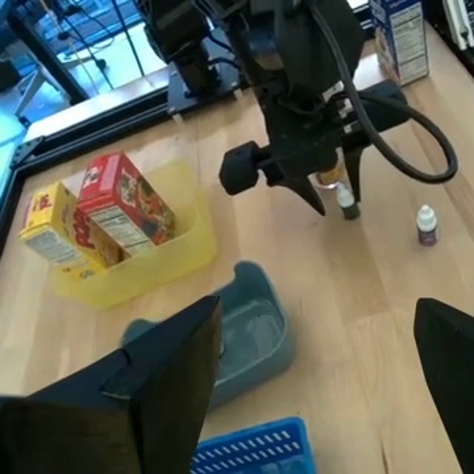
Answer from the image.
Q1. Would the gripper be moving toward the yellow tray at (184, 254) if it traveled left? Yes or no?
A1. Yes.

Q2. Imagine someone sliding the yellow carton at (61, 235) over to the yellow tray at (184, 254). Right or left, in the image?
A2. Right.

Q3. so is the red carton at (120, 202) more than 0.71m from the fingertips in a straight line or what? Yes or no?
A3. No.

